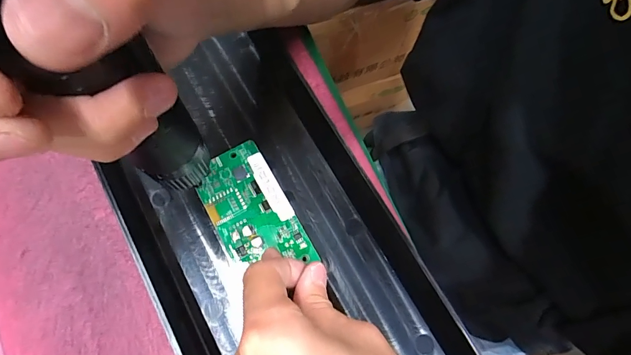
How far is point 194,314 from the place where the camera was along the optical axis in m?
0.22

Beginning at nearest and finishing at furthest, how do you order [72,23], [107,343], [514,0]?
[72,23] < [107,343] < [514,0]

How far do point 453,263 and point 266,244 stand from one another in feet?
0.76

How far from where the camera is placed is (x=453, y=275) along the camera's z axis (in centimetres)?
38.3

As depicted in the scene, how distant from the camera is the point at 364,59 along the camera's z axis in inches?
30.05

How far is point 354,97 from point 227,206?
27.41 inches

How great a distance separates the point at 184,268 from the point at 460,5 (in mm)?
267

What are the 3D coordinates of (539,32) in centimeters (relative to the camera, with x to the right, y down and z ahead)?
(16.5, -10.7, 27.6)

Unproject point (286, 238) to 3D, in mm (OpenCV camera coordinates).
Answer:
(-18, 38, 236)

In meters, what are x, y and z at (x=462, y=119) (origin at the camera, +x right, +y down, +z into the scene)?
(0.131, -0.051, 0.333)

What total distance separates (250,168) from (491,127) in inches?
8.29

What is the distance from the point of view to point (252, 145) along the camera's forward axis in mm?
254

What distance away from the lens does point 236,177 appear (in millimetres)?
247

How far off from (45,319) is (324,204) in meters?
0.18

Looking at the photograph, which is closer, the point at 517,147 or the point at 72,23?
the point at 72,23

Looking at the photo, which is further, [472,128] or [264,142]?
[472,128]

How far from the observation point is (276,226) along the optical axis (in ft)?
0.78

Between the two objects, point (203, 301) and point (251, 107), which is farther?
point (251, 107)

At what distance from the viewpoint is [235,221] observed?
0.784ft

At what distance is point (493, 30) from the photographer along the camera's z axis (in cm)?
28.5

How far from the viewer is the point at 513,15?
0.28 meters

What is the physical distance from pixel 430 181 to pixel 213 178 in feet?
0.81

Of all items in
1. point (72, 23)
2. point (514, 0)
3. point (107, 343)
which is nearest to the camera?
point (72, 23)
